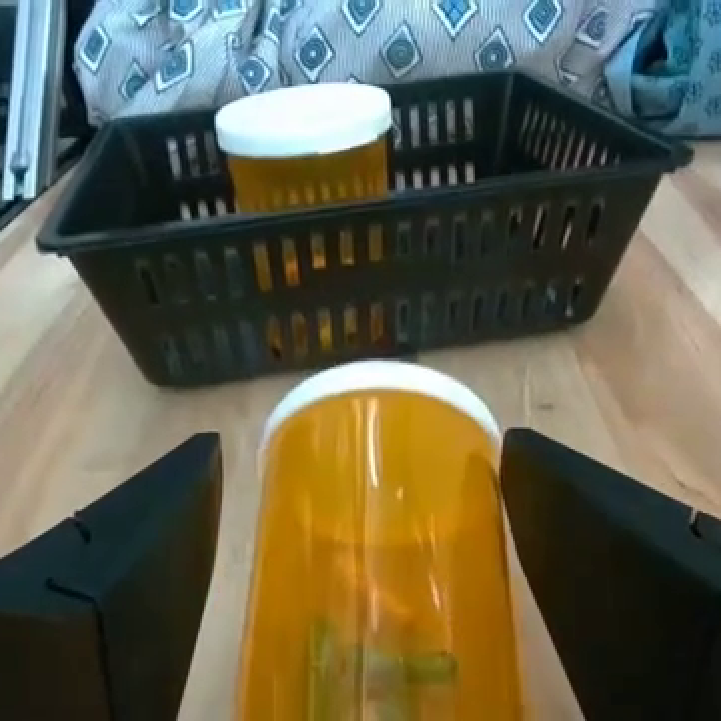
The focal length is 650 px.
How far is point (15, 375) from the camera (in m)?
0.203
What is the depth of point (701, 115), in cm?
30.0
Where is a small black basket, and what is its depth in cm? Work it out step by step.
Pixel: (471, 261)
Edges: (73, 262), (653, 190)
Span in the image = √((653 − 73)² + (262 − 190)²) = 584 px
Actual span ≈ 13.9 cm
Depth = focal length × actual span ÷ span in the image = 650 × 13.9 ÷ 584 = 15.5 cm
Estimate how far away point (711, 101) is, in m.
0.294
